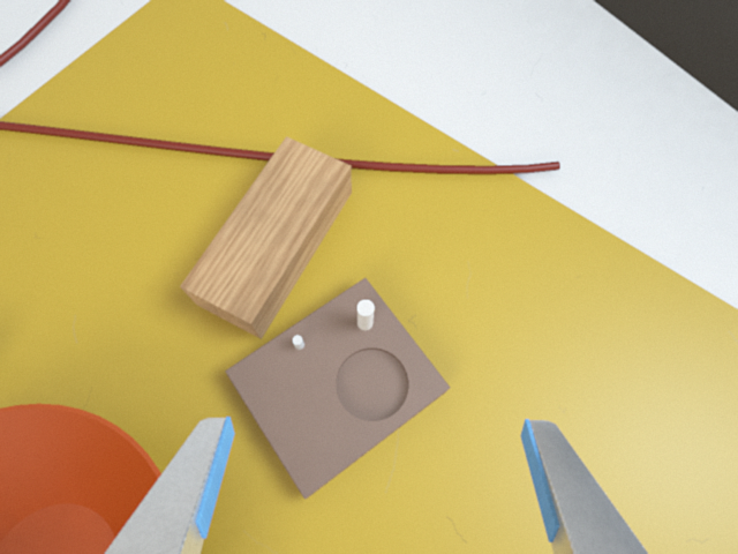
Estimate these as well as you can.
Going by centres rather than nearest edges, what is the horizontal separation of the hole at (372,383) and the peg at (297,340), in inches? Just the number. 2
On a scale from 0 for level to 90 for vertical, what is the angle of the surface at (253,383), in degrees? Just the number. 0
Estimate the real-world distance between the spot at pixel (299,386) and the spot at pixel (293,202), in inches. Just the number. 4
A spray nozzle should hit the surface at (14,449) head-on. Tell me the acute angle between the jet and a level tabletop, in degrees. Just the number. 45
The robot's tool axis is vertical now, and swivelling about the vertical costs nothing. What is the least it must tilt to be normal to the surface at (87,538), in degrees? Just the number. 0
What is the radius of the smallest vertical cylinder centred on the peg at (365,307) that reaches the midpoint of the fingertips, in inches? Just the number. 3
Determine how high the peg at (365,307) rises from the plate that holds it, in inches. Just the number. 1
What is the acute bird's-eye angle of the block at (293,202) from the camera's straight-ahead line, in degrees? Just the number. 25
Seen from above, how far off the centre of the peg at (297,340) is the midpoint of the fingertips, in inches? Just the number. 3
